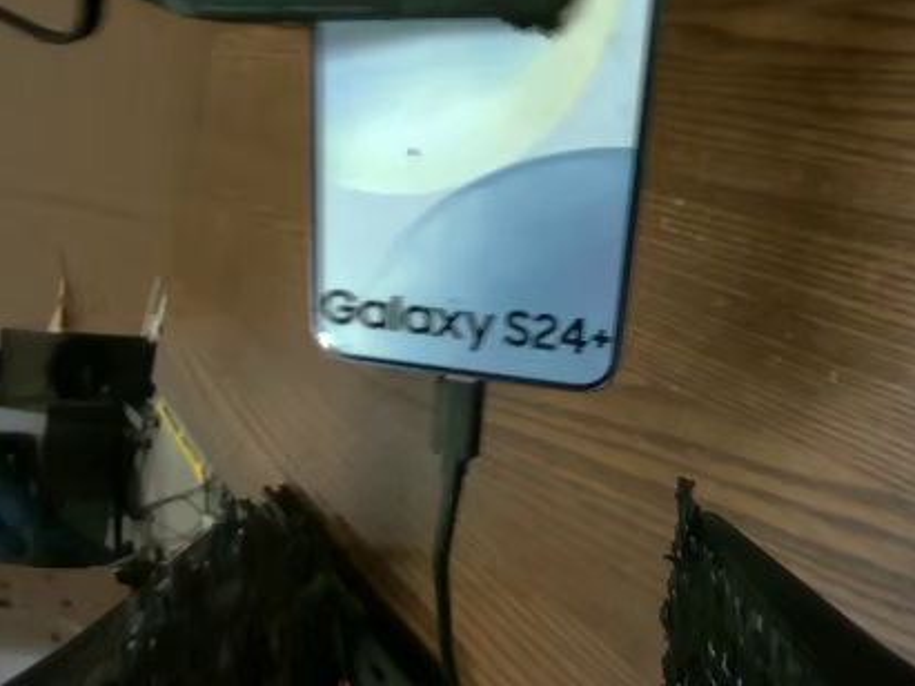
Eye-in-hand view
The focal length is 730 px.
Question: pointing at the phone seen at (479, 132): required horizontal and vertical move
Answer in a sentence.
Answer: The gripper is lined up with the phone seen at (479, 132) once it moves 0.3 centimetres left and 3.5 centimetres up.

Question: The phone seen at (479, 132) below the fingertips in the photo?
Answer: No.

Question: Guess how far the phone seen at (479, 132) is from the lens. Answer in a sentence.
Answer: The camera sees the phone seen at (479, 132) at a depth of 16.0 centimetres.

